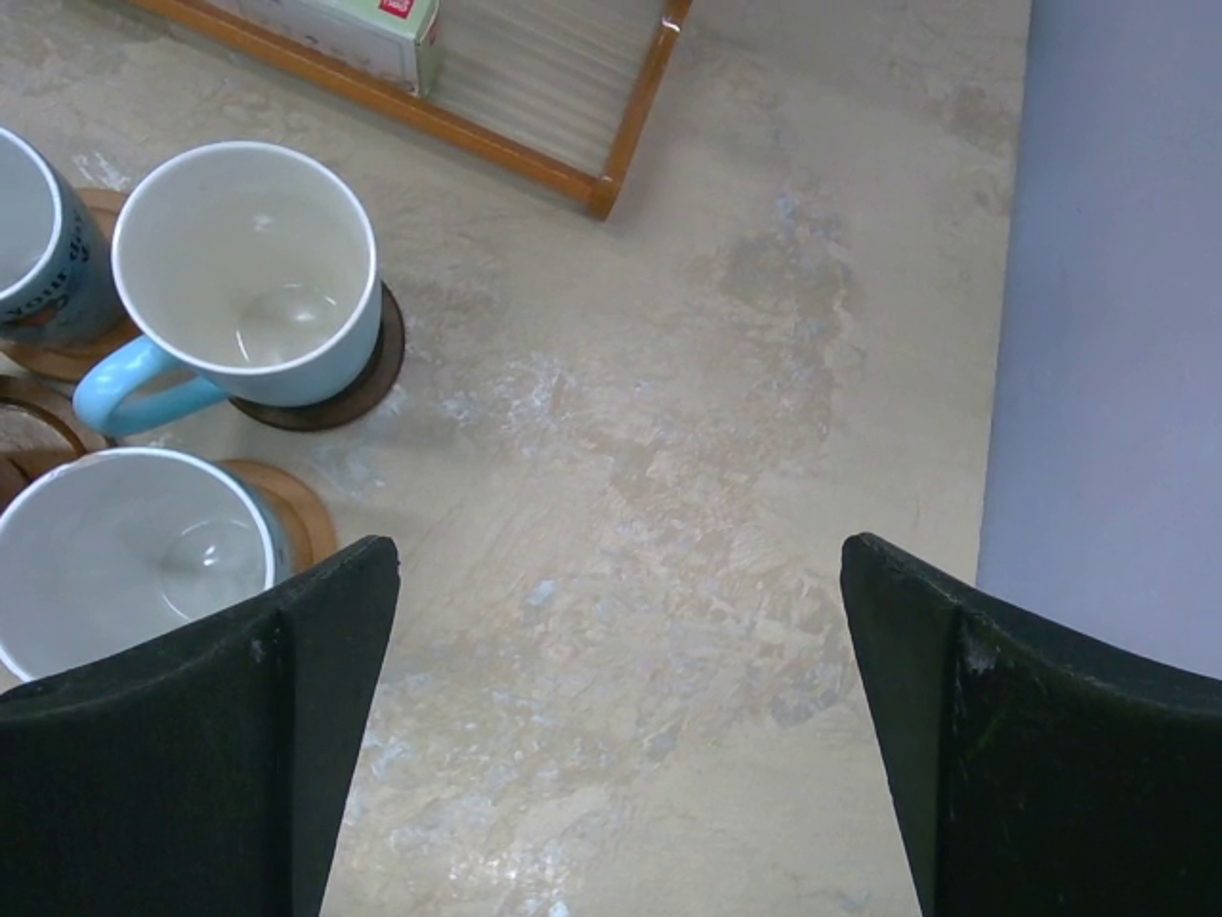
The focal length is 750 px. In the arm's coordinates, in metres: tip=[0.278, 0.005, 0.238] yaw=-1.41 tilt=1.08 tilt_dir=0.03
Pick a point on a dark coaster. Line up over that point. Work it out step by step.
Dark coaster: at (363, 396)
Going straight down, the gripper lands at: (510, 577)
Offset right in the picture ≈ -0.072 m
Offset up in the picture ≈ 0.085 m
Picture right, in the arm's axes = (cos(yaw), sin(yaw)) = (cos(-1.41), sin(-1.41)) = (0.160, -0.987)
Picture up, in the arm's axes = (-sin(yaw), cos(yaw)) = (0.987, 0.160)
Move = offset right * picture right + offset up * picture up = -0.072 * (0.160, -0.987) + 0.085 * (0.987, 0.160) = (0.072, 0.085) m
New position = tip + move = (0.278, 0.005) + (0.072, 0.085) = (0.350, 0.090) m
Length of the move = sqrt(0.072^2 + 0.085^2) = 0.111 m
Lined up before the move (within 0.02 m)? 0.111 >= 0.02, so no
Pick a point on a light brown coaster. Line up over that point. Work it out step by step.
Light brown coaster: at (65, 363)
Going straight down, the gripper lands at: (510, 577)
Offset right in the picture ≈ -0.198 m
Offset up in the picture ≈ 0.090 m
Picture right, in the arm's axes = (cos(yaw), sin(yaw)) = (cos(-1.41), sin(-1.41)) = (0.160, -0.987)
Picture up, in the arm's axes = (-sin(yaw), cos(yaw)) = (0.987, 0.160)
Move = offset right * picture right + offset up * picture up = -0.198 * (0.160, -0.987) + 0.090 * (0.987, 0.160) = (0.057, 0.210) m
New position = tip + move = (0.278, 0.005) + (0.057, 0.210) = (0.335, 0.215) m
Length of the move = sqrt(0.057^2 + 0.210^2) = 0.218 m
Lined up before the move (within 0.02 m)? 0.218 >= 0.02, so no
